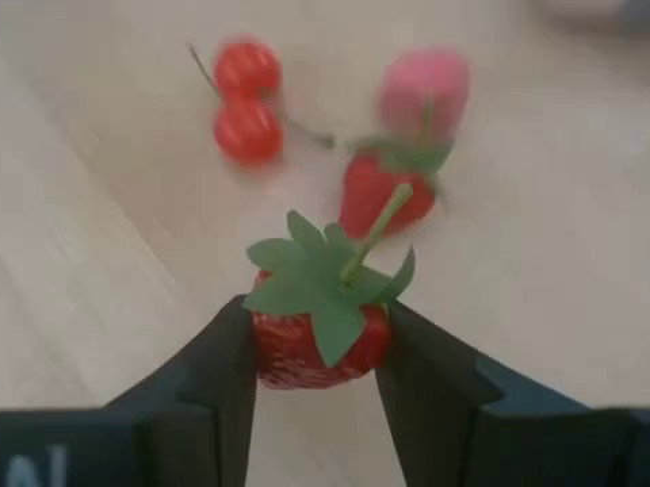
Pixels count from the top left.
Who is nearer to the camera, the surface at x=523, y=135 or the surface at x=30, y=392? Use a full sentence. Looking at the surface at x=523, y=135 and the surface at x=30, y=392, what sits nearer the lens is the surface at x=30, y=392.
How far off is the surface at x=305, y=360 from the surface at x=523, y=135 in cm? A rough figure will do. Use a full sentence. A string stretched from the surface at x=523, y=135 to the surface at x=305, y=360 would measure 14 cm.
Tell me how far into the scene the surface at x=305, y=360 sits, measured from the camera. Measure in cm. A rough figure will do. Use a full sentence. From where the picture was taken, the surface at x=305, y=360 is about 9 cm away.
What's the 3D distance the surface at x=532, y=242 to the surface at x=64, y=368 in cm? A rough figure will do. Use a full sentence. The distance of the surface at x=532, y=242 from the surface at x=64, y=368 is about 18 cm.
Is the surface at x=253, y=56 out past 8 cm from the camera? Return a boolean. True
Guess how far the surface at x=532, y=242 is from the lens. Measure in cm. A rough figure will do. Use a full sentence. The surface at x=532, y=242 sits 17 cm from the camera.
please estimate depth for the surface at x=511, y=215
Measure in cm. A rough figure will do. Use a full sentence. The distance from the camera to the surface at x=511, y=215 comes out to 17 cm.
